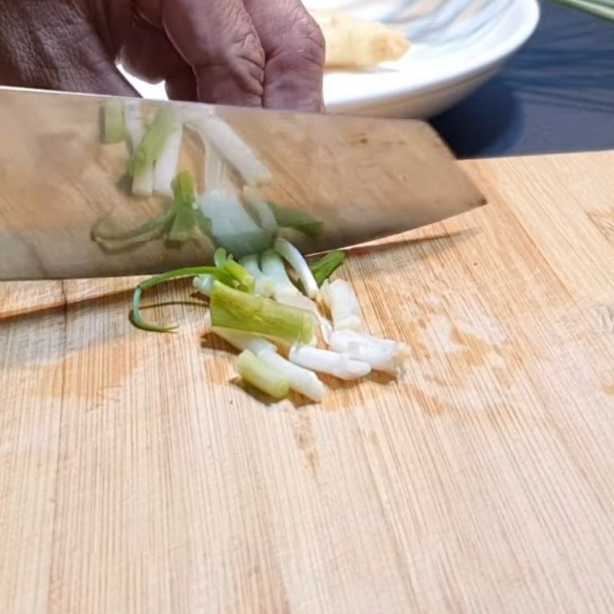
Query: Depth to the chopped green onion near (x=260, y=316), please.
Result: That's 41.0 centimeters.
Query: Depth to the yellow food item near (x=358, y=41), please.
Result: That's 57.7 centimeters.
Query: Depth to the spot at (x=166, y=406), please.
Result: That's 39.1 centimeters.
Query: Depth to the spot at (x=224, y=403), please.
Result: That's 39.3 centimeters.
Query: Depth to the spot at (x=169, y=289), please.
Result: That's 43.7 centimeters.
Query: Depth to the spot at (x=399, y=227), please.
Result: That's 45.8 centimeters.
